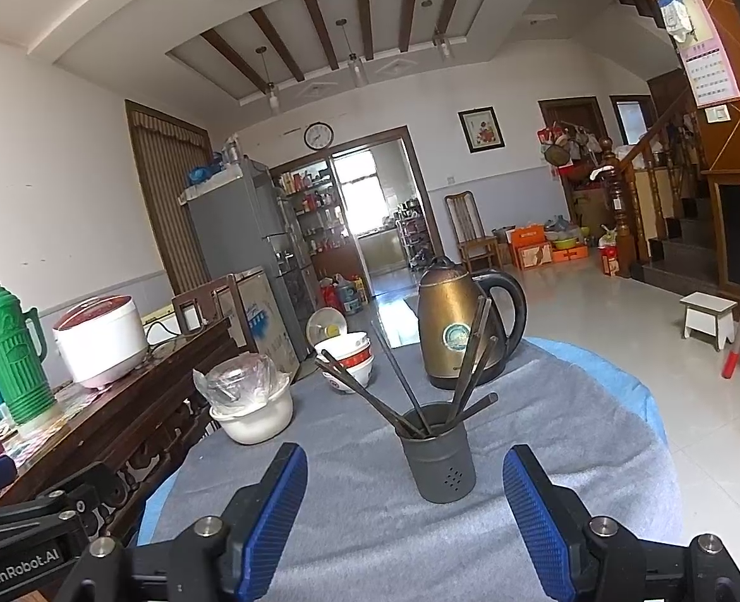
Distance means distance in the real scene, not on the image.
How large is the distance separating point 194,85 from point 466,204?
11.221 ft

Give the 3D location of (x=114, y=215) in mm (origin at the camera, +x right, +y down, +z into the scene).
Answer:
(-1668, -603, 2098)

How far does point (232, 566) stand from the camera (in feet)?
0.218

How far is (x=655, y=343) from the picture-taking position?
1668 millimetres

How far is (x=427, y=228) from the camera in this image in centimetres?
490.8

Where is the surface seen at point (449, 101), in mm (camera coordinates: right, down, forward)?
(962, -2600, 4480)

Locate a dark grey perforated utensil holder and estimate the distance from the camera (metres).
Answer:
(438, 452), 0.391 metres

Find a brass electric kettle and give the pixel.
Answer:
(459, 324)

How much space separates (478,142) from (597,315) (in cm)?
313.8

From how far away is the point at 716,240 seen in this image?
154.5cm

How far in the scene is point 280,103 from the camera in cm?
411.8

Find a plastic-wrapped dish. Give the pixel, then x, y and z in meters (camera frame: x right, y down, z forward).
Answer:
(253,406), at (-0.219, 0.192, 0.684)

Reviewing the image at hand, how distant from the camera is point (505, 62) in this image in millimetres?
4297

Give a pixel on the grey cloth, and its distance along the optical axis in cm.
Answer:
(395,565), 33.4 cm

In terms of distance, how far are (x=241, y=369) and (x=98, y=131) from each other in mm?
2458

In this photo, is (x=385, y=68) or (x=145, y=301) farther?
(x=385, y=68)

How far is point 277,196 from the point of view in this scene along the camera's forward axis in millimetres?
3902

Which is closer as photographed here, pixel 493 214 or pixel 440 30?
pixel 440 30

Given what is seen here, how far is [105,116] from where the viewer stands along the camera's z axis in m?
2.080

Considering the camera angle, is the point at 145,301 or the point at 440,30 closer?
the point at 145,301

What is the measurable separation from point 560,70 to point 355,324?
14.576 ft
